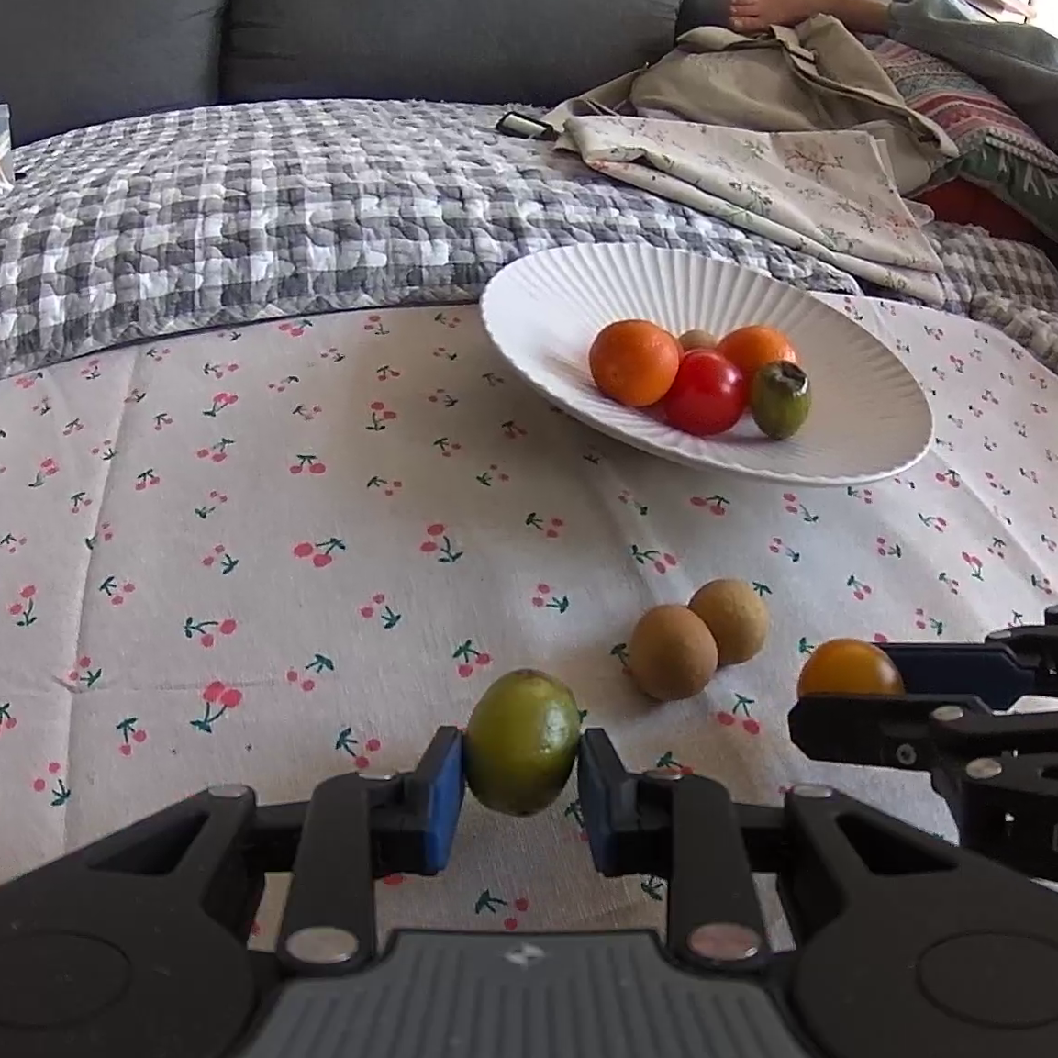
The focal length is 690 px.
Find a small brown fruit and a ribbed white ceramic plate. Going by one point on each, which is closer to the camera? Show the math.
Small brown fruit: at (671, 647), depth: about 19.5 cm
Ribbed white ceramic plate: at (543, 307), depth: about 31.2 cm
Depths: 19.5 < 31.2
Closer to the camera: small brown fruit
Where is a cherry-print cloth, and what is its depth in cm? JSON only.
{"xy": [84, 593], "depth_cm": 20.7}
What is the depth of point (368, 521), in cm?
24.5
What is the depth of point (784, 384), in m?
0.27
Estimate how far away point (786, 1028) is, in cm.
4.9
